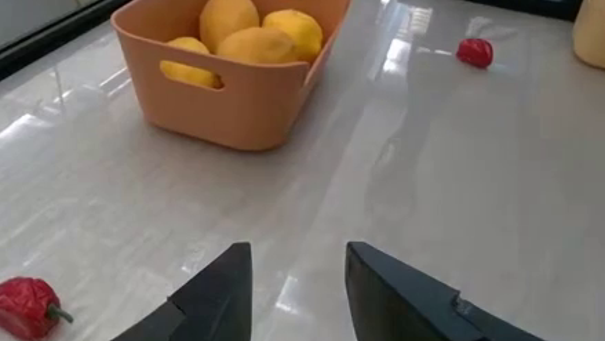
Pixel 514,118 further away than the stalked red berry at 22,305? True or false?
True.
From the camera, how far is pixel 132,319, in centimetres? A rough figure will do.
Estimated at 22 centimetres.
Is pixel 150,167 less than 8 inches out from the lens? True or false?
False.
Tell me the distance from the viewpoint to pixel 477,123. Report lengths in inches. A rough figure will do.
17 inches, roughly.
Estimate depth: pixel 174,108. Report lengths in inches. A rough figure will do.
Estimated at 13 inches.
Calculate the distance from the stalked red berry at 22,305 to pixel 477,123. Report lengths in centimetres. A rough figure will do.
Estimated: 38 centimetres.
